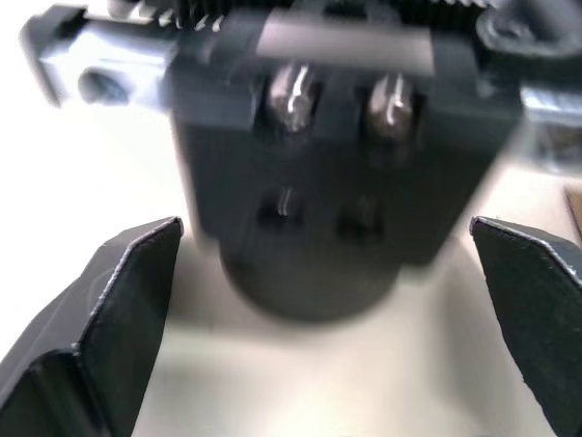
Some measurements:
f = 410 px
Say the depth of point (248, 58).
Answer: about 0.053 m
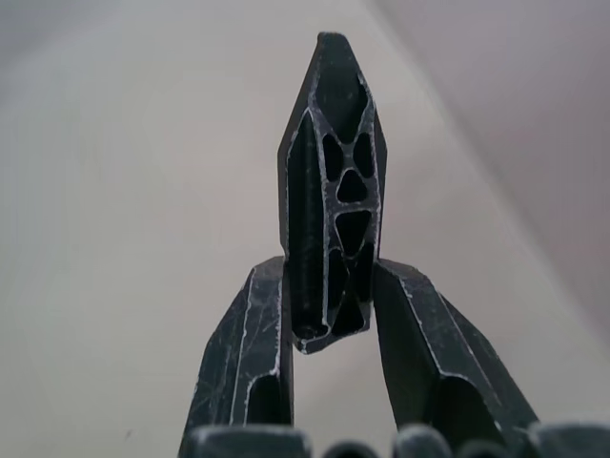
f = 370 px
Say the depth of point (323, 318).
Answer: about 0.090 m
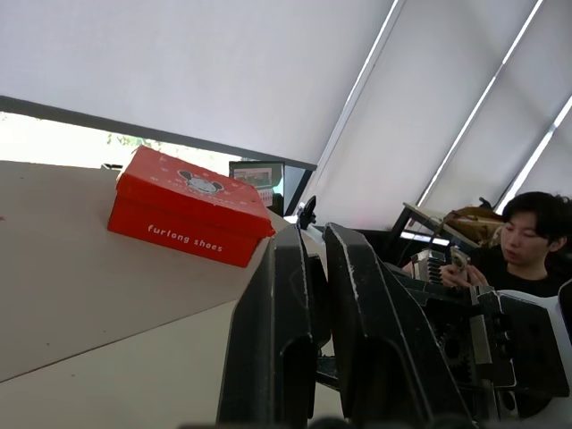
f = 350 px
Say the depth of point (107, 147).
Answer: about 0.854 m
